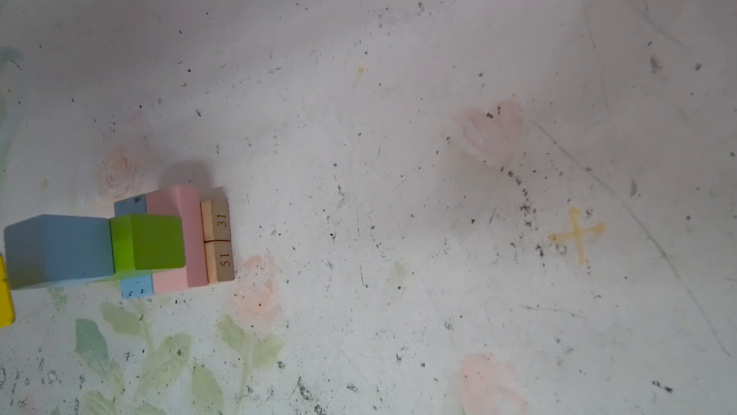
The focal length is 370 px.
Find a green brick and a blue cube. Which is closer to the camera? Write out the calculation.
Green brick: at (146, 236), depth ≈ 20.2 cm
Blue cube: at (58, 248), depth ≈ 17.6 cm
Comparison: 17.6 < 20.2
Answer: blue cube
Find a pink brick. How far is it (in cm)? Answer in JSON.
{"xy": [175, 199], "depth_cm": 22.5}
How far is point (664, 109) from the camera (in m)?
0.172
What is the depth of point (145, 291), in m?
0.233
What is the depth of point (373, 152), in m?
0.218
